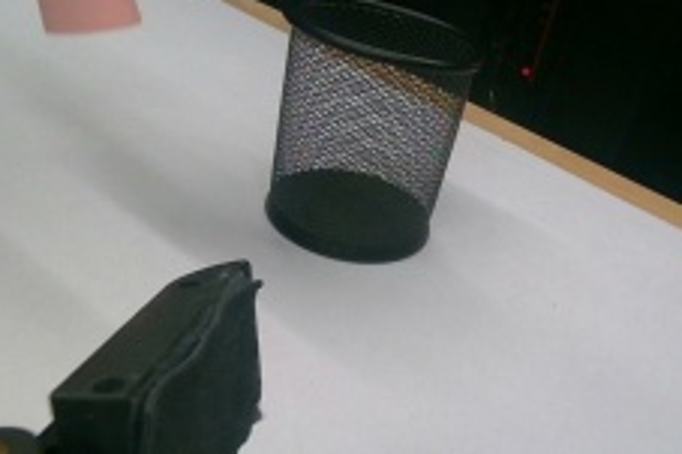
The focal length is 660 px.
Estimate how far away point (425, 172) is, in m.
0.297
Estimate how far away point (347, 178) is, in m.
0.283
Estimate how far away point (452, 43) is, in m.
0.303
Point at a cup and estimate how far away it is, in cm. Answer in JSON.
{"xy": [368, 127], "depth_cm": 27.2}
